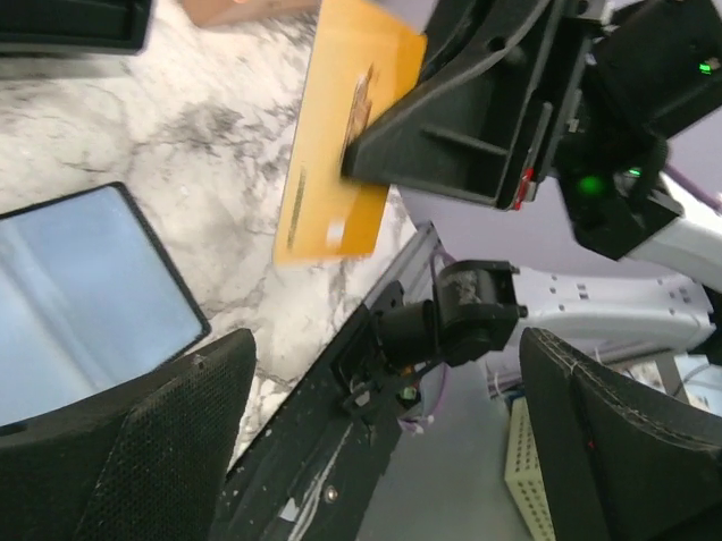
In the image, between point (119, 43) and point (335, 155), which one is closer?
point (335, 155)

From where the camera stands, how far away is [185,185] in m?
0.350

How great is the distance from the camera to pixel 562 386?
10.6cm

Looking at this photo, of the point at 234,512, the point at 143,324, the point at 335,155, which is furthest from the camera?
the point at 234,512

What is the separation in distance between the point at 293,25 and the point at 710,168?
55.3 centimetres

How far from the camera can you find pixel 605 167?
0.290m

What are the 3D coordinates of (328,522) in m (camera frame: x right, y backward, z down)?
(-0.023, -0.361, 0.185)

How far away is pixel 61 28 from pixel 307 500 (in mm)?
318

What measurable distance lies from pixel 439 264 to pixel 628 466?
695mm

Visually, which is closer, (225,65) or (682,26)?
(682,26)

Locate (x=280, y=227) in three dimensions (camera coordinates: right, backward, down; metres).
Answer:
(-0.025, -0.159, -0.014)

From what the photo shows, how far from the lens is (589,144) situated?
11.16 inches

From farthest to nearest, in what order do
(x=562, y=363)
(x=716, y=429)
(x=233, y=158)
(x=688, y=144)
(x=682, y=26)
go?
(x=688, y=144)
(x=233, y=158)
(x=682, y=26)
(x=562, y=363)
(x=716, y=429)

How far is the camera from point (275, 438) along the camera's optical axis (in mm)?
348

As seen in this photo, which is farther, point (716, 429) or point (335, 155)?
point (335, 155)

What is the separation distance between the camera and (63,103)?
0.949 feet

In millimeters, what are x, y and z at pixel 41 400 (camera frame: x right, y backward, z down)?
(-135, -222, 56)

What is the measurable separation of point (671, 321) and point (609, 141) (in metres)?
0.233

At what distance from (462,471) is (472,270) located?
0.976ft

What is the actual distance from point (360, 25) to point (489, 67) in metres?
0.059

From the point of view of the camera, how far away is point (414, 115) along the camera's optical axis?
0.179 meters

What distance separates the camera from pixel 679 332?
0.432 metres

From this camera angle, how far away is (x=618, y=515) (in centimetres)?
7.8
